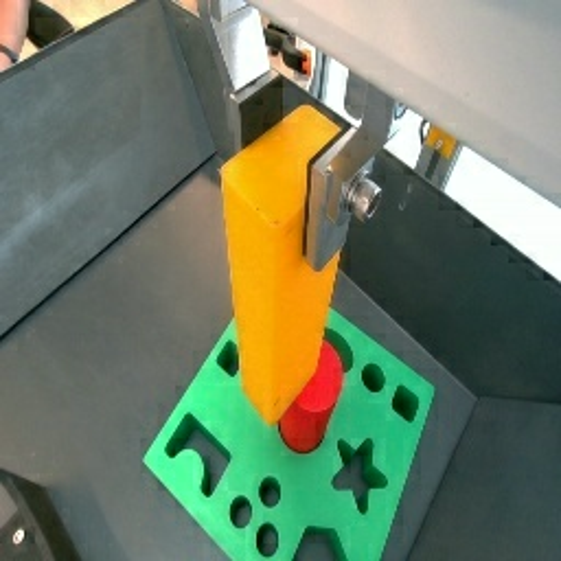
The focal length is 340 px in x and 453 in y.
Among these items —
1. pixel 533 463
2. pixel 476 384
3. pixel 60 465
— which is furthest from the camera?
pixel 476 384

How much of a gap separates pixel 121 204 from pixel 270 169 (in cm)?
45.7

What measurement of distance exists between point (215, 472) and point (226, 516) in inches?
2.30

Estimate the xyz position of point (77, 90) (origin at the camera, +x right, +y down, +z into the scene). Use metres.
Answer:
(-0.285, -0.206, 0.491)

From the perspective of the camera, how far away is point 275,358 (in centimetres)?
19.3

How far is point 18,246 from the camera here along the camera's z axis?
0.458 m

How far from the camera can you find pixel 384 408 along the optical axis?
375 millimetres

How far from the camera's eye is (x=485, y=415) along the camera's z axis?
0.407 metres

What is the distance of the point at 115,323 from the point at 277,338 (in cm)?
36.2

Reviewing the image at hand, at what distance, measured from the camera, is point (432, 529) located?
14.13 inches

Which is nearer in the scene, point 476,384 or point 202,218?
point 476,384

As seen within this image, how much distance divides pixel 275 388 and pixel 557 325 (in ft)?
1.036

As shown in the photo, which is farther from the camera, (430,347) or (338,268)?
(338,268)

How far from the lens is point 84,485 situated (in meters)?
0.382

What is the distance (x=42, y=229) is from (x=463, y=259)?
0.546 meters

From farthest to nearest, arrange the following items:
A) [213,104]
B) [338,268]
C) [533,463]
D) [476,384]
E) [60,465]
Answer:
[213,104] → [338,268] → [476,384] → [60,465] → [533,463]

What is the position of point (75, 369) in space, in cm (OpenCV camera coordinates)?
(-25.6, 8.6, 43.8)

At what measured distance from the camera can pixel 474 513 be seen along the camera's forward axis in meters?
0.344

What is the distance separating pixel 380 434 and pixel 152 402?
271mm

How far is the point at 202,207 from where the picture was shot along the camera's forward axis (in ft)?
1.827

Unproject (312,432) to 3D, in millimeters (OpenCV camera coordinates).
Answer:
(34, 103, 308)

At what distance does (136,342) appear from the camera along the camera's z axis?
456mm
